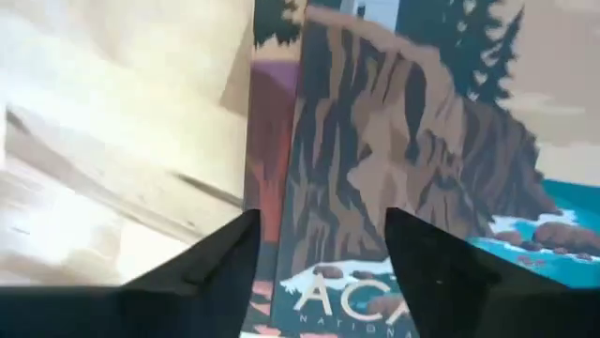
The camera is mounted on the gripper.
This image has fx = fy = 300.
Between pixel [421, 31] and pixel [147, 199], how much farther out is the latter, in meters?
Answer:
0.051 m
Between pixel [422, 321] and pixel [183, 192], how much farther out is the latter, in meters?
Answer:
0.091 m
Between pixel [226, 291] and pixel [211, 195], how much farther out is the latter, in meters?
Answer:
0.106 m
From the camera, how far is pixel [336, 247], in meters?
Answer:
0.156 m
